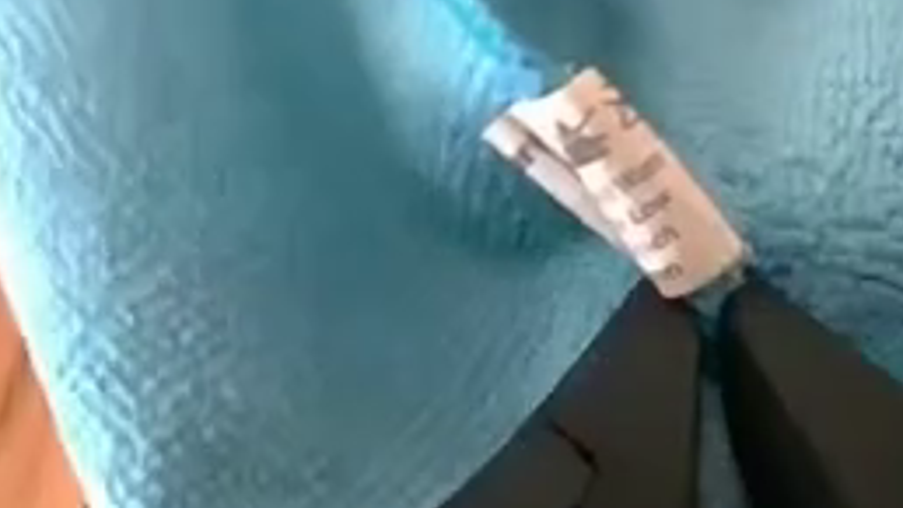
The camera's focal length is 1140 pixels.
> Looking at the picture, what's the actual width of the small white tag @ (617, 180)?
1.1 cm
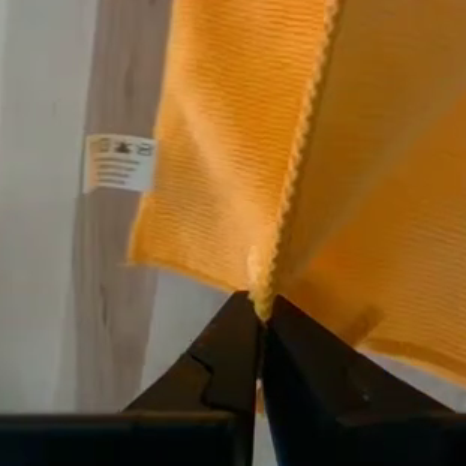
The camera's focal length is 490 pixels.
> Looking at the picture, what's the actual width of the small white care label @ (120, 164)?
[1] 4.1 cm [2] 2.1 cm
2
